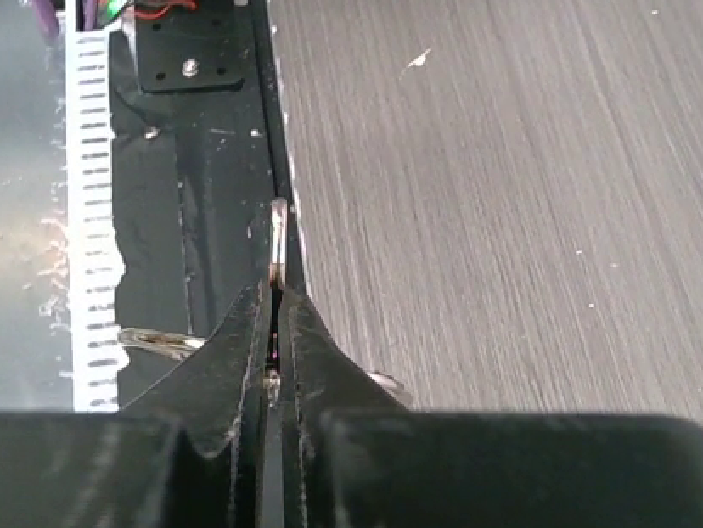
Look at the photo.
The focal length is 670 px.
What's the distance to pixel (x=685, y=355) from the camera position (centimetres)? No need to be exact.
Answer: About 42 centimetres.
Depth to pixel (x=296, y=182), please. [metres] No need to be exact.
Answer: It's 0.42 metres away.
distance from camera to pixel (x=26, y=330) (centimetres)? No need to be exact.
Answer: Approximately 37 centimetres.
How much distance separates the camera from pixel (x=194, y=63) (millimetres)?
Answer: I'd say 426 millimetres.
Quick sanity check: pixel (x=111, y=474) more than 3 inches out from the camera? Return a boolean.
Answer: False
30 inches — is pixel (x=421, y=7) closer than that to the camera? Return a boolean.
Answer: True
